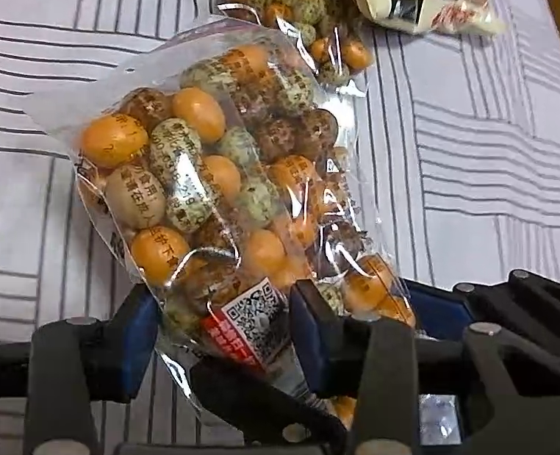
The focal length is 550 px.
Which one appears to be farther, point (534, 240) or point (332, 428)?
point (534, 240)

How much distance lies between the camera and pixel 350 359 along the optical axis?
106mm

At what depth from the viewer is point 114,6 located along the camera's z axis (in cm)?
26.2

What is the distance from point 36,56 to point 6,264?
0.103m

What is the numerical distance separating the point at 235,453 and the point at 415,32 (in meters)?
0.325

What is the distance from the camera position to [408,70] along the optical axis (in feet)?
1.137

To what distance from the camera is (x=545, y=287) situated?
0.620 ft

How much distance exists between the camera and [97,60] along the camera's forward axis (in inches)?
9.85

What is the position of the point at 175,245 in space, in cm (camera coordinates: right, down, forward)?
(-2.8, 0.5, 14.8)

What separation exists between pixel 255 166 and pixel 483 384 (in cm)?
10.3

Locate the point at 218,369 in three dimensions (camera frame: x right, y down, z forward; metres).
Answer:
(-0.015, 0.038, 0.141)

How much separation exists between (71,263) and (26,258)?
0.065 feet

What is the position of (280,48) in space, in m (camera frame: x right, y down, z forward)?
(0.001, -0.060, 0.178)

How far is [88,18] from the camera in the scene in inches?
10.05

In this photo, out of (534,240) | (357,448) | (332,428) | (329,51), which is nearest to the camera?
(357,448)

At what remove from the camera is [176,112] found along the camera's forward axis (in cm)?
15.5

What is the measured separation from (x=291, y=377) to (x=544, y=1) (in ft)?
1.652

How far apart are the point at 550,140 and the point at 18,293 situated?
39.6 centimetres

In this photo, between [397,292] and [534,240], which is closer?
[397,292]

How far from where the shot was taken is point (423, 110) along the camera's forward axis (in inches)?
13.46

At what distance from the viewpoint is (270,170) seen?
0.551ft

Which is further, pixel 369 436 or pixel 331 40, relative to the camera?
pixel 331 40

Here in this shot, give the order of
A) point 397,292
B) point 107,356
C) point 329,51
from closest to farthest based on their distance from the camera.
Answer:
point 107,356 < point 397,292 < point 329,51
